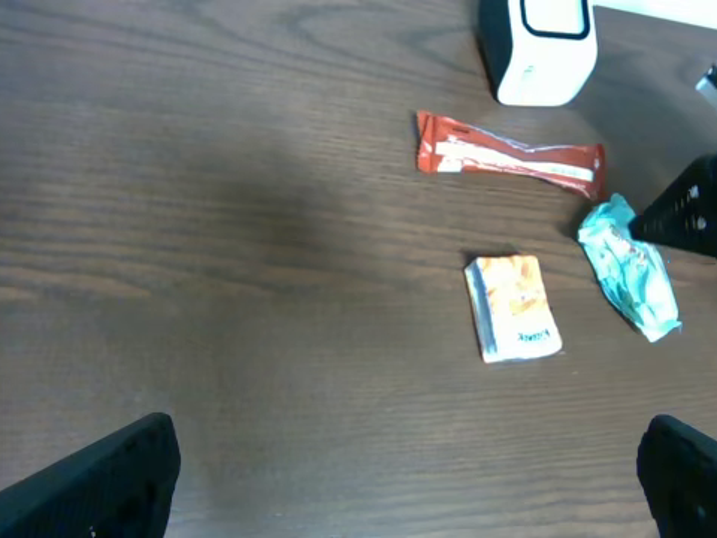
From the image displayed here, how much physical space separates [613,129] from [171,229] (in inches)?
16.28

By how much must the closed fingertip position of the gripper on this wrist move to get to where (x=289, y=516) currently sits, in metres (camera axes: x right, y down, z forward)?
(-0.049, 0.110, 0.191)

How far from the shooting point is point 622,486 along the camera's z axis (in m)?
0.328

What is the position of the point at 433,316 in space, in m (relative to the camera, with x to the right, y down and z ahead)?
(0.056, 0.034, 0.350)

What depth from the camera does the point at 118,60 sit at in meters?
0.379

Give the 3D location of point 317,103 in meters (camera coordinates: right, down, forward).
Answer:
(-0.032, -0.134, 0.399)

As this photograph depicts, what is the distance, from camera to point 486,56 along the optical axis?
0.457 meters

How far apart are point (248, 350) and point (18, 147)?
202 mm

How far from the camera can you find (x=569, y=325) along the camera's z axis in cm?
36.9

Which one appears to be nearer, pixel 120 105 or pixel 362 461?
pixel 362 461

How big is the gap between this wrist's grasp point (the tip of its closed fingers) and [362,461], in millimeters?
227

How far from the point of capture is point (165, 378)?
0.302 metres

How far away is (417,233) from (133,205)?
198 millimetres

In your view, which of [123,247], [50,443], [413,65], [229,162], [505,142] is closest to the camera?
[50,443]

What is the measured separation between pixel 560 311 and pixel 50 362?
1.135 feet

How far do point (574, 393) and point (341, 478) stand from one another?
0.182 m

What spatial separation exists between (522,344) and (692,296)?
0.204 metres

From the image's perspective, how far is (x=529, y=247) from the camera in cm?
38.9

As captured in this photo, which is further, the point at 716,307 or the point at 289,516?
the point at 716,307

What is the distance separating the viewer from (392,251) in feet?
1.190

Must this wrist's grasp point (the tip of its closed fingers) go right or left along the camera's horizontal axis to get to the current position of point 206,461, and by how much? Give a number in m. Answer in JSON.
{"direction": "left", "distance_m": 0.096}

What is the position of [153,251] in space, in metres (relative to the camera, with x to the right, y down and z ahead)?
(-0.132, -0.011, 0.329)

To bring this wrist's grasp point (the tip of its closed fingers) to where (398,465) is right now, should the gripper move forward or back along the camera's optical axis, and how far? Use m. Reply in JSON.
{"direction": "forward", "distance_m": 0.212}

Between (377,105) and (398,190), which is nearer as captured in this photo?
(398,190)

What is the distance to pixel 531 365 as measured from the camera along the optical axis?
1.148 feet

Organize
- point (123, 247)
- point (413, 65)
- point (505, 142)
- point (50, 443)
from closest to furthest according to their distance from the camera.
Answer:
point (50, 443) < point (123, 247) < point (505, 142) < point (413, 65)

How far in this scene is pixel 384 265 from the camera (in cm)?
35.7
